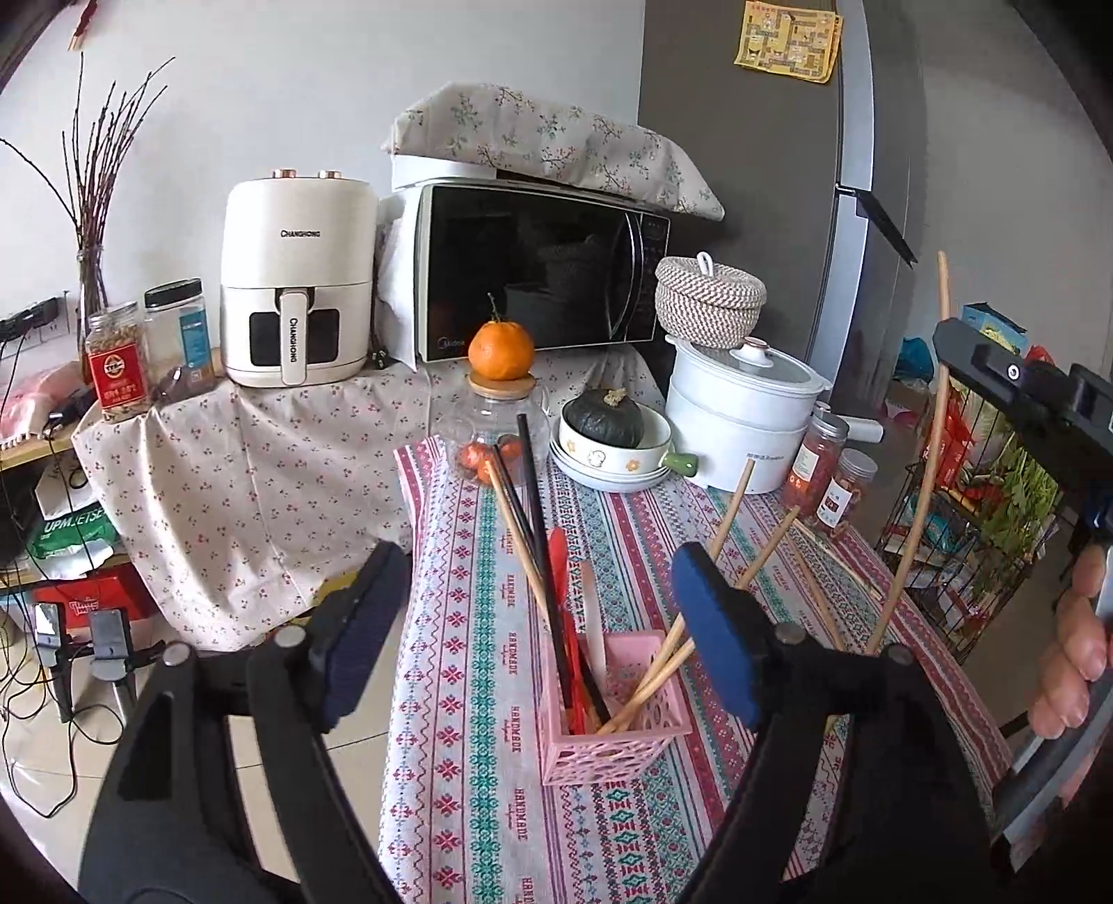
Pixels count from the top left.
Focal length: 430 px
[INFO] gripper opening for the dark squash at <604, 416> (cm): 10.0
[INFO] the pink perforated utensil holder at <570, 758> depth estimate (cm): 19.3
